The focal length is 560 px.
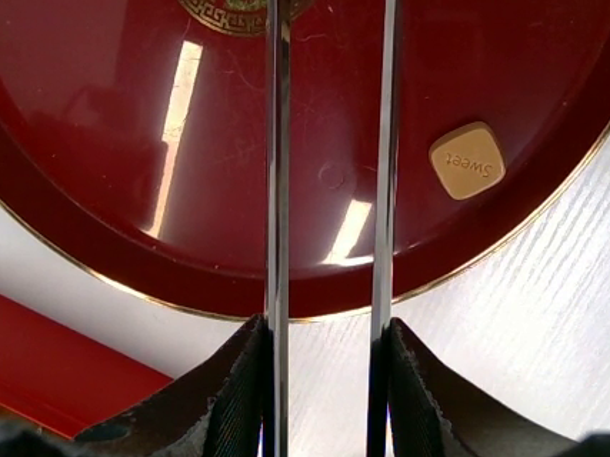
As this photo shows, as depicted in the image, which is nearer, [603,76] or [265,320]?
[265,320]

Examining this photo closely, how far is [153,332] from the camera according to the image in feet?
0.937

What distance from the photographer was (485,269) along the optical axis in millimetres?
236

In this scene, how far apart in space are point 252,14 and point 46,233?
0.129 metres

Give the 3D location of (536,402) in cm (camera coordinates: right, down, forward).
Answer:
(10.8, 8.1, 25.0)

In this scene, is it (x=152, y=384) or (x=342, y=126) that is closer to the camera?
(x=342, y=126)

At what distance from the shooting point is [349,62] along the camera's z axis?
8.67 inches

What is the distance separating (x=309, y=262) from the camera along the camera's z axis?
0.248m

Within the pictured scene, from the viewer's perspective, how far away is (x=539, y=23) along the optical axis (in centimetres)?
20.1

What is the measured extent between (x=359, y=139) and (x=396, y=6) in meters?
0.051

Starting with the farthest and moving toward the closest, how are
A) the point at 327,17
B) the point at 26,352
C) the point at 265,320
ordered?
the point at 26,352
the point at 327,17
the point at 265,320

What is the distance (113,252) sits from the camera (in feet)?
0.847

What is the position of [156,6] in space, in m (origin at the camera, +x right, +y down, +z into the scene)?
(-0.059, -0.088, 0.230)

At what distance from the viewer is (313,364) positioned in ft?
0.889

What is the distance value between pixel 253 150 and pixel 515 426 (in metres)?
0.182

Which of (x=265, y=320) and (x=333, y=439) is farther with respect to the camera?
(x=333, y=439)

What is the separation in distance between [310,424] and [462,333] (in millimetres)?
93

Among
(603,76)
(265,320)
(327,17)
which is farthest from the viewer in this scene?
(327,17)

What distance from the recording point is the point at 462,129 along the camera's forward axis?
21.4 cm

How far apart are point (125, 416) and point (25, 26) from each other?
0.711ft

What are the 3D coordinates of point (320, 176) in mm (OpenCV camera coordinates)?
(7, -22, 236)

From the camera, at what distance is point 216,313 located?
0.796 feet

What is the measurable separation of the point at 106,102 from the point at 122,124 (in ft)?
0.037
